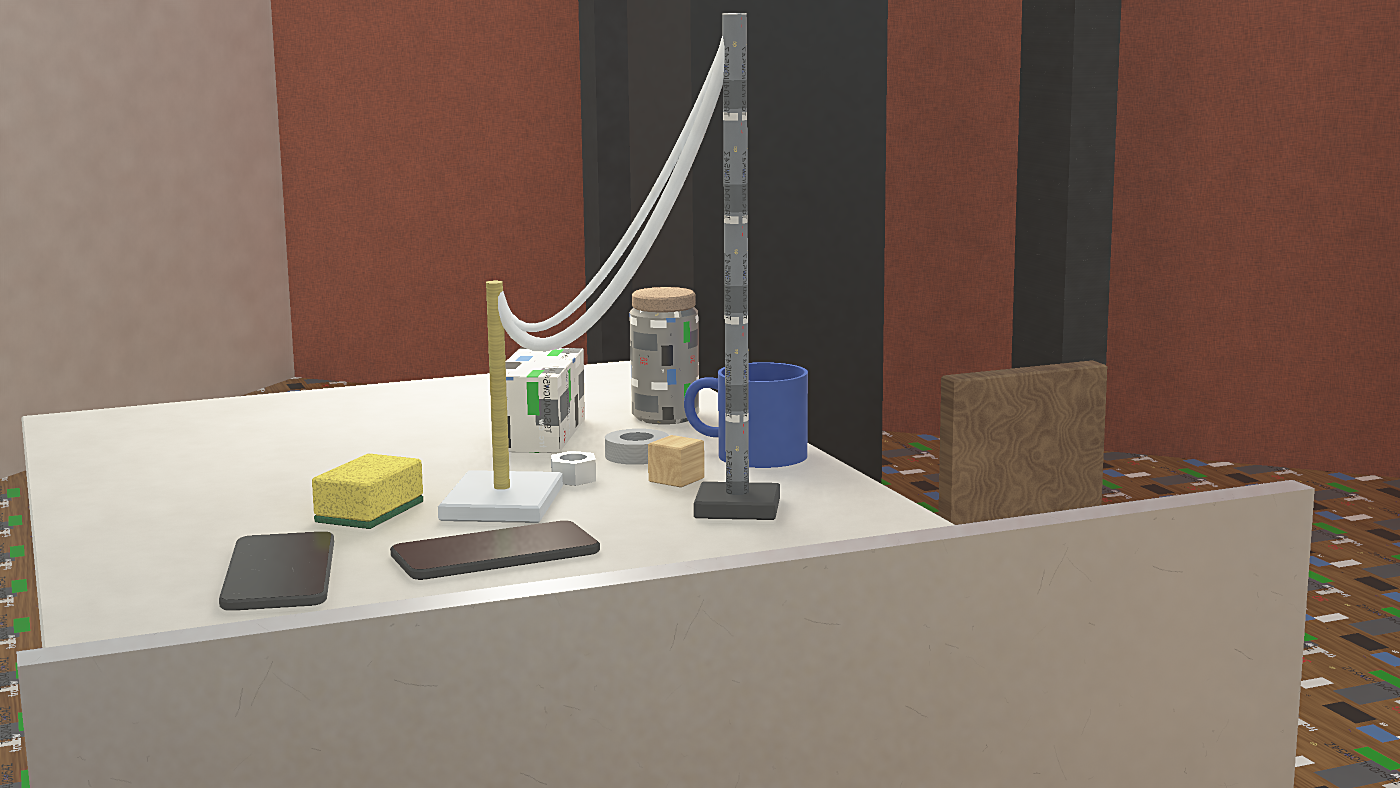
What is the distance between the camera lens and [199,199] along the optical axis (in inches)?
178.19

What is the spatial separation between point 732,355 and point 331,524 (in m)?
0.359

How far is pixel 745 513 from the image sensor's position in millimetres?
1474

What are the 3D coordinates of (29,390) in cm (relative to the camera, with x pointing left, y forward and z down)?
(151.3, 403.4, -0.8)

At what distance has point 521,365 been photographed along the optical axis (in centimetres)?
172.2

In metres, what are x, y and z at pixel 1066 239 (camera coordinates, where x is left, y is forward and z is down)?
(-0.721, 3.518, -0.304)

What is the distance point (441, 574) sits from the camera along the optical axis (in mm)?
1341

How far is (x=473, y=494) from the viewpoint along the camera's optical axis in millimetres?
1504

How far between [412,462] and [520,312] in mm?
3137

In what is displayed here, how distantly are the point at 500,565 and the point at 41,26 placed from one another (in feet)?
10.108

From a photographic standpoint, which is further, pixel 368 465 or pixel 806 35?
pixel 806 35

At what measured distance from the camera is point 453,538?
140.8 centimetres

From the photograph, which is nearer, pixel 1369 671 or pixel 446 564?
pixel 446 564

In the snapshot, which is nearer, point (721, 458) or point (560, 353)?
point (721, 458)

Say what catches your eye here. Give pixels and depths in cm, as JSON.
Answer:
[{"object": "box", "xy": [544, 399], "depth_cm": 167.7}, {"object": "phone", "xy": [278, 571], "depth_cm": 133.4}]

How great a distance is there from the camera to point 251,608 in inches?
50.27

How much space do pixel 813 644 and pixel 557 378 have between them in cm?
75.5

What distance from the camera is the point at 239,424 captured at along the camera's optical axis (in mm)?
1811
